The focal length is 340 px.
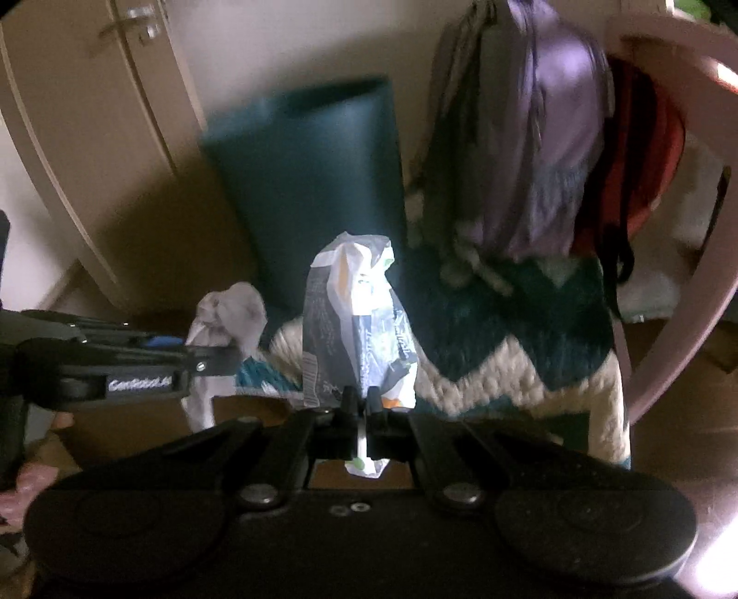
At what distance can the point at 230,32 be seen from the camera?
1.796 ft

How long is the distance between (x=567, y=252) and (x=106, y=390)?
553mm

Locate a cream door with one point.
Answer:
(92, 115)

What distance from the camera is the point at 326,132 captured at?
11.02 inches

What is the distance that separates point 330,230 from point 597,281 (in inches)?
15.97

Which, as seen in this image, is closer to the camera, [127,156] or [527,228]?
[527,228]

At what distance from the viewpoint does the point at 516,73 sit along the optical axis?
28.0 centimetres

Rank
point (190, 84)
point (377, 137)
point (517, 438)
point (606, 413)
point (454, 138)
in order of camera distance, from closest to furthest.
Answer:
point (517, 438), point (377, 137), point (606, 413), point (454, 138), point (190, 84)

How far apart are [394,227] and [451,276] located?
12.5 cm

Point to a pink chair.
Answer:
[668,41]

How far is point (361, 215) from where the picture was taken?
357mm

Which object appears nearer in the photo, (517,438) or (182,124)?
(517,438)

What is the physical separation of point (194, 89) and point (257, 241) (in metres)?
0.567

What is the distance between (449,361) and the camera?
41.6 centimetres

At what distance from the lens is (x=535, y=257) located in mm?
468

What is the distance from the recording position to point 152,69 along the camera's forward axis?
537mm

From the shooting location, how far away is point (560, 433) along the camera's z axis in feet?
1.520

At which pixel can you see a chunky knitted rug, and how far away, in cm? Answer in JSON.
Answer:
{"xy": [516, 363], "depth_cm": 38.8}

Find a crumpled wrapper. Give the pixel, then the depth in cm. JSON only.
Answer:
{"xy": [355, 314], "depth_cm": 14.5}

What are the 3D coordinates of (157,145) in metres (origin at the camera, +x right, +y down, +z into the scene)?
(-0.534, -0.436, 0.698)

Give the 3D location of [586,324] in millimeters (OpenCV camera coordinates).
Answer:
(301, 15, 393)
